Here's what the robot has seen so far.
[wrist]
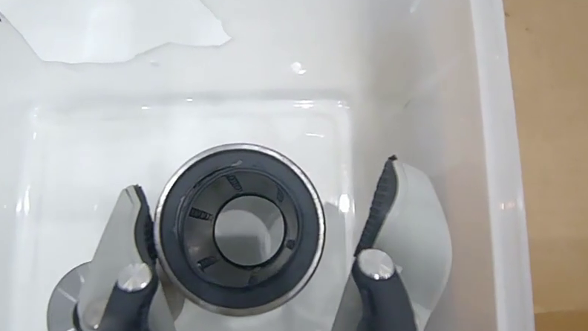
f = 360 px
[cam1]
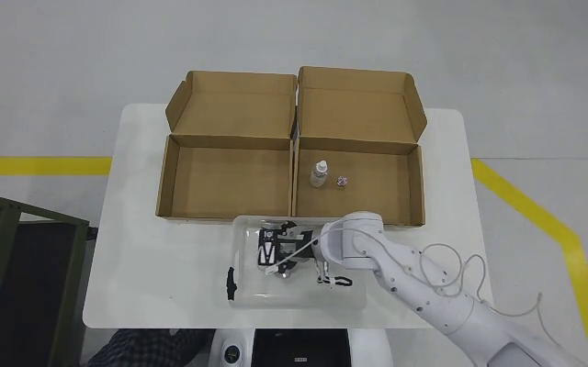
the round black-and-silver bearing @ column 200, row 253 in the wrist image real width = 49 mm
